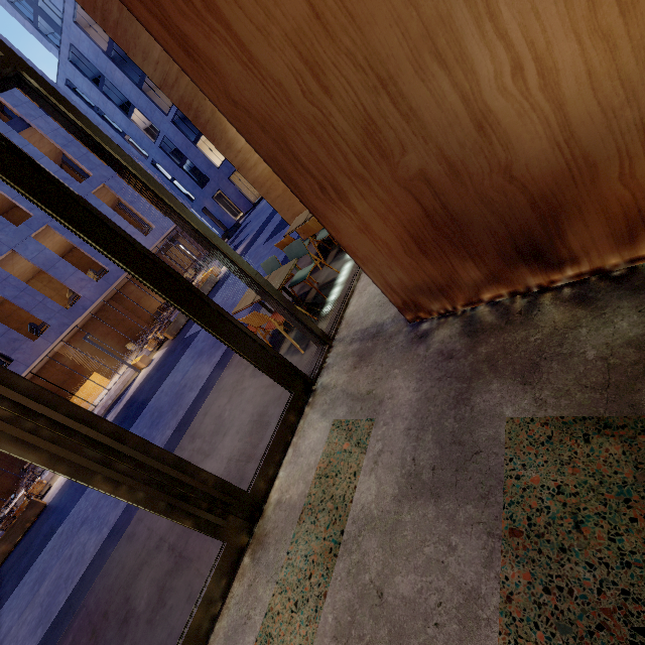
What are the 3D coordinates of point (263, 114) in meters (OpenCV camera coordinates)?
(-0.38, -1.33, 2.06)

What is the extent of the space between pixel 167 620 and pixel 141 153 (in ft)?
140

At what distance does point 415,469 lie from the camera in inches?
83.5

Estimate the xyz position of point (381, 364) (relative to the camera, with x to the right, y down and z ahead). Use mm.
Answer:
(555, 394, 3037)

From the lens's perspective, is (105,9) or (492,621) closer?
(492,621)

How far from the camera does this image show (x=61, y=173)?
17281mm

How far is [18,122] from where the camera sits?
55.1 ft

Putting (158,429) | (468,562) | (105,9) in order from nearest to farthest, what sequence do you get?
(468,562) → (105,9) → (158,429)

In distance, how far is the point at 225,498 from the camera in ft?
8.59

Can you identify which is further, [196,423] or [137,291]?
[137,291]

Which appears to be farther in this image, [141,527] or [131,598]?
[141,527]

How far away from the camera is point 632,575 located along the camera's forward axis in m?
1.23

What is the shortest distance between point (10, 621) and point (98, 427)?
8395 mm

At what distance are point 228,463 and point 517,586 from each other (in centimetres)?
314

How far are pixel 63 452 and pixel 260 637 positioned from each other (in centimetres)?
175

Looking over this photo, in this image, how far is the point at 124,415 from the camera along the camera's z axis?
11.9m

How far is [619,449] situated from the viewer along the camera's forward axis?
1.49m

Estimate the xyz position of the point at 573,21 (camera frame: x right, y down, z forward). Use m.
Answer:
(1.03, -1.23, 1.32)

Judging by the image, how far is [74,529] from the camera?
752 cm

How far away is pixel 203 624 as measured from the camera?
241cm

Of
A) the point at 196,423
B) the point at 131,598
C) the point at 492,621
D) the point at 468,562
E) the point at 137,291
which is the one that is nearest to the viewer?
the point at 492,621

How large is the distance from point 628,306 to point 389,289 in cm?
156

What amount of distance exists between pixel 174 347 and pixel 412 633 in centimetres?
1393
